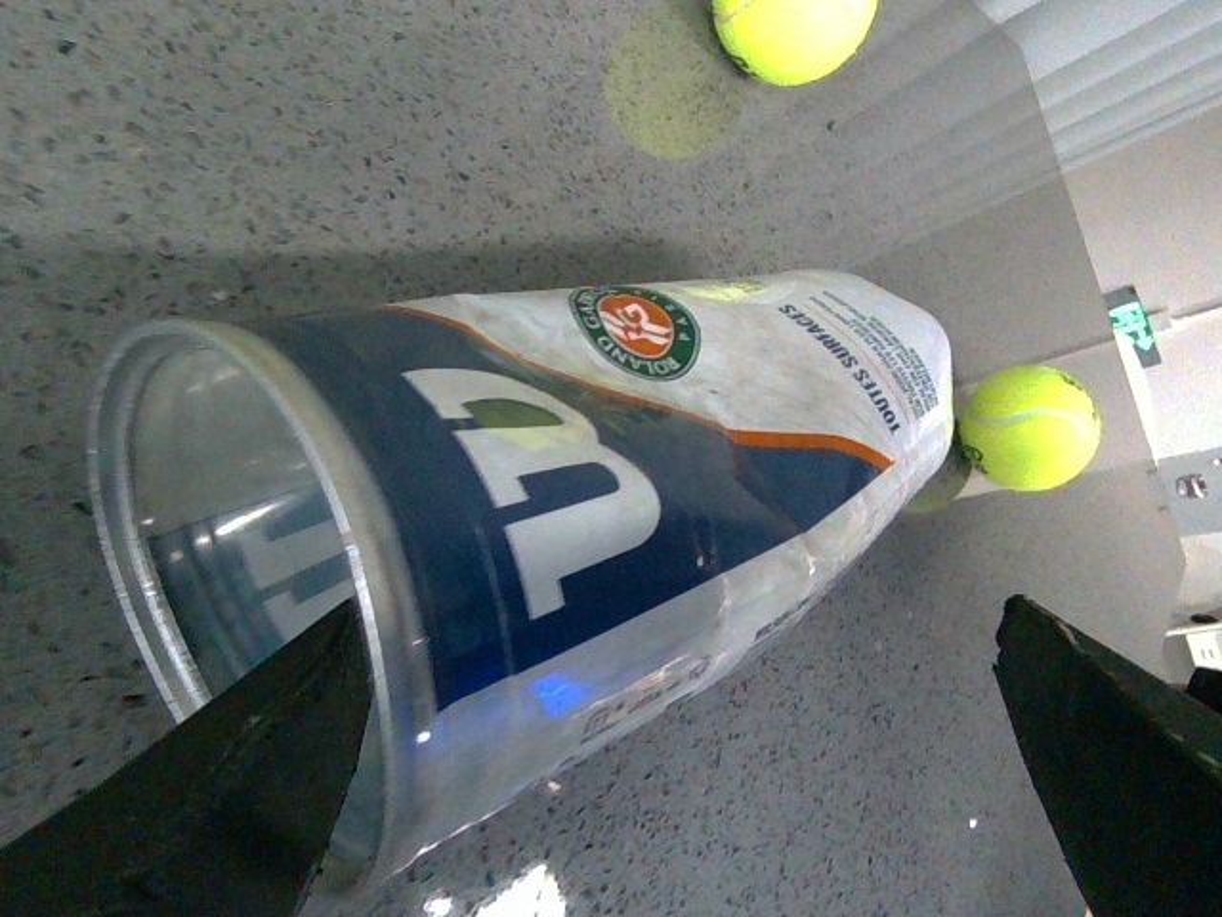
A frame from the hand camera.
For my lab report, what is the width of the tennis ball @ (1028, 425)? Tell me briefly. The width across the tennis ball @ (1028, 425) works out to 6.6 cm.
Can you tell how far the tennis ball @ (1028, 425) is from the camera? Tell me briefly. Measured from the camera, the tennis ball @ (1028, 425) is 38.5 cm away.
